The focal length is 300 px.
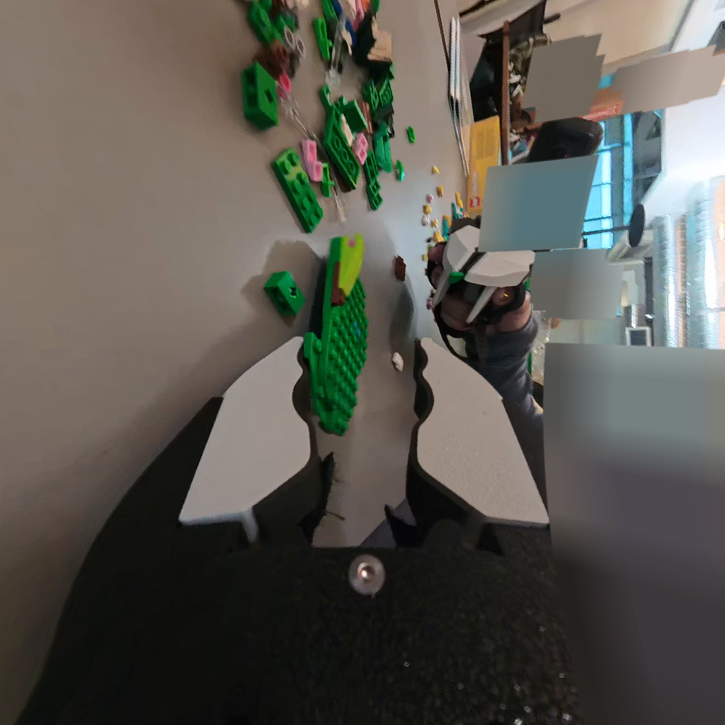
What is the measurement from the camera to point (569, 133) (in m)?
0.226

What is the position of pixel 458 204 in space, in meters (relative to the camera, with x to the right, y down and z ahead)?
(0.169, -0.280, 0.538)

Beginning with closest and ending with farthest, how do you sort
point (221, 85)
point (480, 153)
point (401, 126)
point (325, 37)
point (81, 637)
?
point (81, 637) → point (221, 85) → point (325, 37) → point (401, 126) → point (480, 153)

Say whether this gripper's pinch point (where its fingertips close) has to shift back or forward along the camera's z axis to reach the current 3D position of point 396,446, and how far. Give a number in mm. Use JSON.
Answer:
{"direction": "forward", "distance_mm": 130}

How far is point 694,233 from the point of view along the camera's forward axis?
12.622 feet

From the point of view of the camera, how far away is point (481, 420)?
0.085 metres

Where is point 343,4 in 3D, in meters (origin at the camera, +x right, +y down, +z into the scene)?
(-0.011, -0.199, 0.169)

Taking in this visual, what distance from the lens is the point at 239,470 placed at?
0.231ft

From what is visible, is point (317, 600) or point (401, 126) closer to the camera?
point (317, 600)

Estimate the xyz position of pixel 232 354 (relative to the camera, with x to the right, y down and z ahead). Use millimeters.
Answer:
(-48, -3, 112)

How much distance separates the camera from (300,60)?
0.477 feet

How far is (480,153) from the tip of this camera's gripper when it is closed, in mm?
704

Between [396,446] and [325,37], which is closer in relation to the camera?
[325,37]

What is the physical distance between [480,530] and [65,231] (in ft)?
0.373

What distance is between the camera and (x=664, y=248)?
448.6 centimetres

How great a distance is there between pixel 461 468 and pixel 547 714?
0.039m

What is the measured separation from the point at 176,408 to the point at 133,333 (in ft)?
0.083

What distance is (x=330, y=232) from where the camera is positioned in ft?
0.563

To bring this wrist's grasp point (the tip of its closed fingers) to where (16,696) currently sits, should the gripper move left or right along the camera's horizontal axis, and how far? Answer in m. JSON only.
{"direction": "left", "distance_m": 0.073}

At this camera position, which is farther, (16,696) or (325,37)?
(325,37)

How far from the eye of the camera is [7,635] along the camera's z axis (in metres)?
0.063

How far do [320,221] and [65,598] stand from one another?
6.53 inches

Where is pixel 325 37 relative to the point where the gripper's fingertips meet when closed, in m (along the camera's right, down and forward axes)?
(-0.020, -0.160, 0.015)

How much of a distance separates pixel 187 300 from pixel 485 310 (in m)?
0.217

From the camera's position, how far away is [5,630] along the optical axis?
63mm

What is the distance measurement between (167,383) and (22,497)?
0.038 meters

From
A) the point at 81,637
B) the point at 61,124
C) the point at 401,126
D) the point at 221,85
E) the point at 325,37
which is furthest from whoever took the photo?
the point at 401,126
